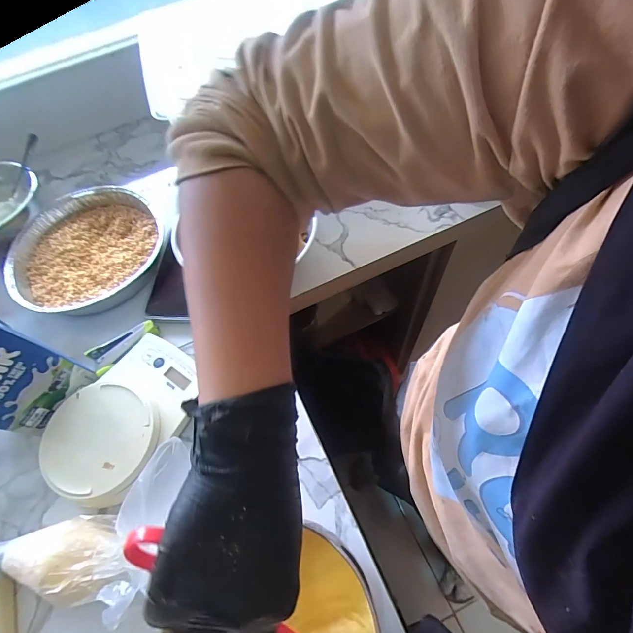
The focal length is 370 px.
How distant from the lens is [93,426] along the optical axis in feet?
1.34

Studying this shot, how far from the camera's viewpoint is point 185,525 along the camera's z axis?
0.569 feet

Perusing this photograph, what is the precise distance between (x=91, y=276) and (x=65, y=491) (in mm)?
295

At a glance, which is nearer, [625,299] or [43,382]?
[625,299]

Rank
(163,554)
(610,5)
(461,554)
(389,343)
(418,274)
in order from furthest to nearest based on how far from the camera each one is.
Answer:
(389,343)
(418,274)
(461,554)
(163,554)
(610,5)

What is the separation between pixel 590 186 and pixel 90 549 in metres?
0.46

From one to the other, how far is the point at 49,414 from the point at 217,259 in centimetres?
36.6

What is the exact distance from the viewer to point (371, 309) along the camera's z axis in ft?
3.01

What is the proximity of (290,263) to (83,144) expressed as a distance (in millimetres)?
699

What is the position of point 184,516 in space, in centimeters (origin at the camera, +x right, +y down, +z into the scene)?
(-6.4, 9.7, 17.6)

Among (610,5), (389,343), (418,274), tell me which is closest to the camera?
(610,5)

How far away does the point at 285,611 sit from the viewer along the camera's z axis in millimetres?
183

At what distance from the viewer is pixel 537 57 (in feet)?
0.42

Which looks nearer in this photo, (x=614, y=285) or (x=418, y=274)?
(x=614, y=285)

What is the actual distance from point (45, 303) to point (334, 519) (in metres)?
0.48

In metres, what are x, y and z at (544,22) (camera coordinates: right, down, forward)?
(0.075, -0.097, 0.122)

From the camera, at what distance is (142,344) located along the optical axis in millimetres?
470

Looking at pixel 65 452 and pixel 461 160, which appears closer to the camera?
pixel 461 160

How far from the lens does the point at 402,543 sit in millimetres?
1078

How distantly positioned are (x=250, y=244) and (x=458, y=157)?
118 millimetres

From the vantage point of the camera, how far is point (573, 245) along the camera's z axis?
146mm

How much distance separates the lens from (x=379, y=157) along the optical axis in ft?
0.62

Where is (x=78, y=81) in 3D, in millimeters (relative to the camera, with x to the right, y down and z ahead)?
(-392, -386, 612)
